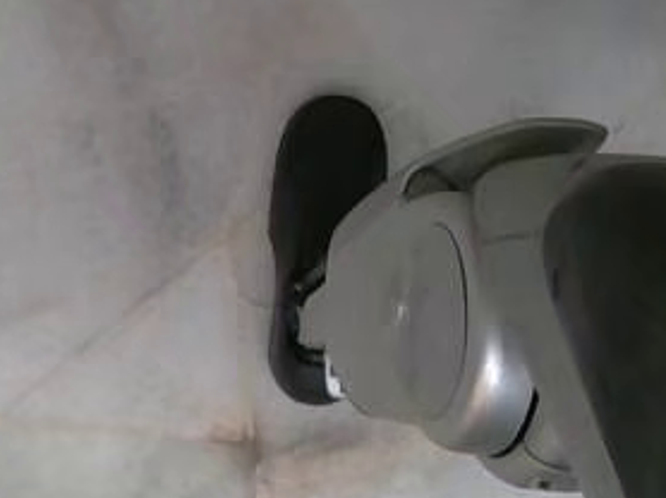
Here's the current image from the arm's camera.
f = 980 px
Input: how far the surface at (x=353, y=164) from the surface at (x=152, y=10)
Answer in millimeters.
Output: 151 mm.
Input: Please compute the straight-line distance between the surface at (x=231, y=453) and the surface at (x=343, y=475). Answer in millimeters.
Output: 70 mm.
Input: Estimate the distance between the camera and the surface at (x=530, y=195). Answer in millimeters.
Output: 253 mm.
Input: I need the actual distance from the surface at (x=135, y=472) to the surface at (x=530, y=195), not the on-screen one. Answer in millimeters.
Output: 423 mm.
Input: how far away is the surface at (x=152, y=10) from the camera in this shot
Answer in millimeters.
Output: 568 mm.
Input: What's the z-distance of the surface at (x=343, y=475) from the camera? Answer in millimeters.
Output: 622 mm.
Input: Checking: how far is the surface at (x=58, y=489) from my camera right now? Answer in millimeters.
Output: 603 mm.
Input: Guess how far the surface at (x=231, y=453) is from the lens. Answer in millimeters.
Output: 613 mm.
